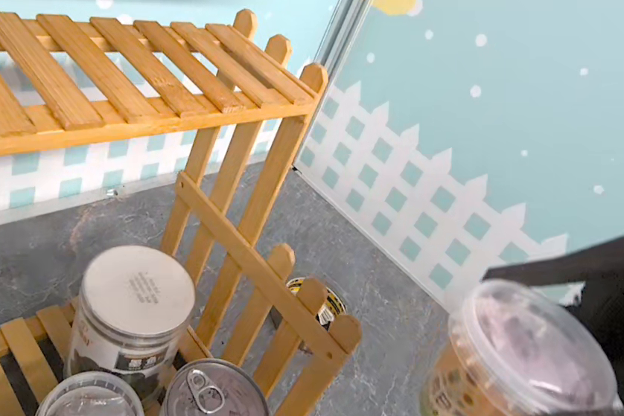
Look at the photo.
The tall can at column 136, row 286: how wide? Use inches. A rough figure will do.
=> 3 in
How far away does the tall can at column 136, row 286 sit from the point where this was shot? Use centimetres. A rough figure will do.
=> 37 cm
